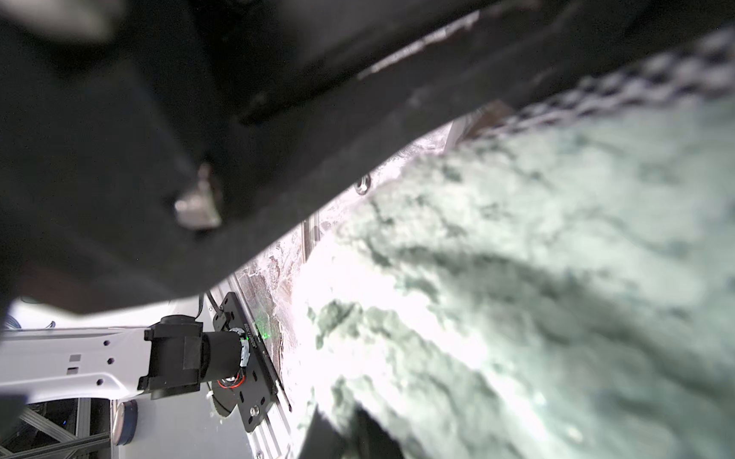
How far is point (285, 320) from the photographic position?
40.6cm

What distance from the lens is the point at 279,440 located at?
37.2 centimetres

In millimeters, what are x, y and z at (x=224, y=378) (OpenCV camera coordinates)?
(-207, 200, 413)

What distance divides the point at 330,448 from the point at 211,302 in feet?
1.798

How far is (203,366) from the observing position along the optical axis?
37.0 centimetres

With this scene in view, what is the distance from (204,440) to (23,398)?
0.293m

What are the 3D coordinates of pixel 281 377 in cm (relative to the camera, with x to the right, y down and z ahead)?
(-11.6, 18.4, 38.9)

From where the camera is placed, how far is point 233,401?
435mm

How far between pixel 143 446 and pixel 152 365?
43.6 cm

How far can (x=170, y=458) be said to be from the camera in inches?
20.28

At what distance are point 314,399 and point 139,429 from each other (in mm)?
806

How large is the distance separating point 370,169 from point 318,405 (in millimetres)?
62

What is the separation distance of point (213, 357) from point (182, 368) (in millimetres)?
47

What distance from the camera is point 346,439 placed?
2.59 inches

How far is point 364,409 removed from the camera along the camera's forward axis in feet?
0.250

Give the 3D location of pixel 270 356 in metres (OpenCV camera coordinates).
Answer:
(-0.141, 0.169, 0.413)

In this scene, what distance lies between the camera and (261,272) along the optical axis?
46.5 centimetres

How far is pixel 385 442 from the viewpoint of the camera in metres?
0.064
